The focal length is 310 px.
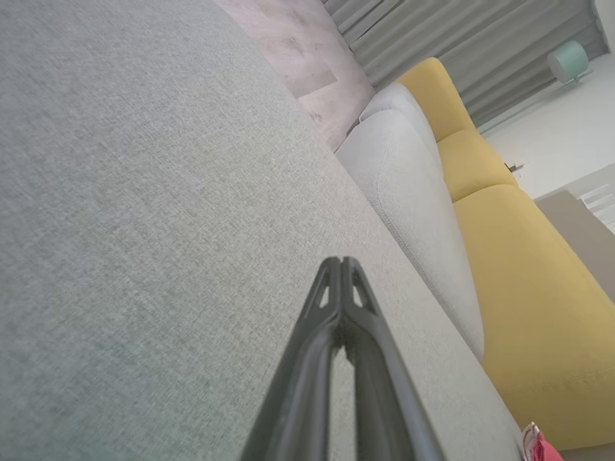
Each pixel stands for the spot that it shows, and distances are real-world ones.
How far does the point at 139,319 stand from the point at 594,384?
90.5cm

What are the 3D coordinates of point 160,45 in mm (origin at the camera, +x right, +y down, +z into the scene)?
(-101, -127, 227)

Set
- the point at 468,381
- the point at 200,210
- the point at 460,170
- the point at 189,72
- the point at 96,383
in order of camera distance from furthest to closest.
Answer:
the point at 460,170 → the point at 468,381 → the point at 189,72 → the point at 200,210 → the point at 96,383

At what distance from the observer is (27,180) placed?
0.125m

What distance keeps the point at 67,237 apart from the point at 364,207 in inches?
12.35

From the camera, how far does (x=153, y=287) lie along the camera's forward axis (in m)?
0.140

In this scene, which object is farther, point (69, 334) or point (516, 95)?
point (516, 95)

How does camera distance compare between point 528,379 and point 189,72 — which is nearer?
point 189,72

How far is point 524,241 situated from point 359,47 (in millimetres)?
2894

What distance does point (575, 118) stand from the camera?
207.8 cm

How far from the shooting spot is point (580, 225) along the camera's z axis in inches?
52.11

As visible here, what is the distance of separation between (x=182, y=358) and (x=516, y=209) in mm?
1448

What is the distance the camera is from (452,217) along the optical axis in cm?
107.2

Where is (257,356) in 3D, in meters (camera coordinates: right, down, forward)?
(-0.025, 0.065, 0.161)

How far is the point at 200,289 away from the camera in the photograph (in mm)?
155

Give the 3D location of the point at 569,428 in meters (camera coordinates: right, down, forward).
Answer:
(0.643, 0.489, 0.665)

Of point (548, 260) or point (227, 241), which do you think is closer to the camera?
point (227, 241)

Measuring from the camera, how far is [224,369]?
146 mm

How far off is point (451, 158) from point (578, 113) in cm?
109.2

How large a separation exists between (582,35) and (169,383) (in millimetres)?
4076

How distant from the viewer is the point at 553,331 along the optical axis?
71.9 cm

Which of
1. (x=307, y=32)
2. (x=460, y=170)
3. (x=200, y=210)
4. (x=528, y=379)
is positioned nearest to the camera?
(x=200, y=210)

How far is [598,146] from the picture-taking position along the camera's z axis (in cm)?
165.0
